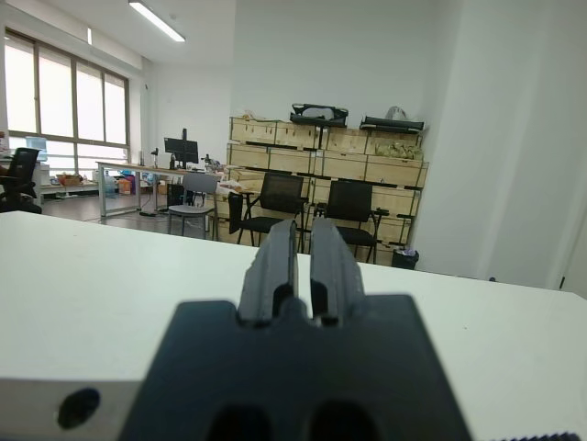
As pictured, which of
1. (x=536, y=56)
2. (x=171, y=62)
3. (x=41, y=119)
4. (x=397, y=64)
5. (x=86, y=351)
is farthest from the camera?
(x=171, y=62)

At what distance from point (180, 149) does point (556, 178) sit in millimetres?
3916

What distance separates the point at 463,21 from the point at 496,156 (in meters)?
1.117

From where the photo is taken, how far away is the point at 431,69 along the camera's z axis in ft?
8.435

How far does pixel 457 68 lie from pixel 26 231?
2846mm

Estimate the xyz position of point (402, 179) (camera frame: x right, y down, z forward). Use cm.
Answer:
(100.5, -56.7, 275.2)

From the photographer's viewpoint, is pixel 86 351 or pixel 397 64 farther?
pixel 397 64

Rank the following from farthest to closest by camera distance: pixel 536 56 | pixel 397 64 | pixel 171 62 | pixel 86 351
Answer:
pixel 171 62
pixel 397 64
pixel 536 56
pixel 86 351

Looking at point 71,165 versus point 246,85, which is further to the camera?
point 71,165

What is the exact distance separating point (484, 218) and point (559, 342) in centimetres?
233.7

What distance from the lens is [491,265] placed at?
7.798ft

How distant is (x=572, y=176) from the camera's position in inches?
82.26

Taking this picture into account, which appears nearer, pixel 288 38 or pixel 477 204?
pixel 477 204

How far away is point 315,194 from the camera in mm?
2798

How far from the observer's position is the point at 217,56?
410.2 cm

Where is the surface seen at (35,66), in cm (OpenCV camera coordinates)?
(-370.9, -234.2, 359.0)

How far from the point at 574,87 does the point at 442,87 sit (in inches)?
37.28

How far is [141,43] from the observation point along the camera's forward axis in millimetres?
4057

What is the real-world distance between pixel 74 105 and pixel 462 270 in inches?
228.17

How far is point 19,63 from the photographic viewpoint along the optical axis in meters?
3.404

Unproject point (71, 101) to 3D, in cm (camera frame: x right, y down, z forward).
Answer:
(-357.0, -207.3, 412.4)

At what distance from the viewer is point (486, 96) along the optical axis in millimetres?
2201

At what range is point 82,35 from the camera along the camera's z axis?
3.753 m
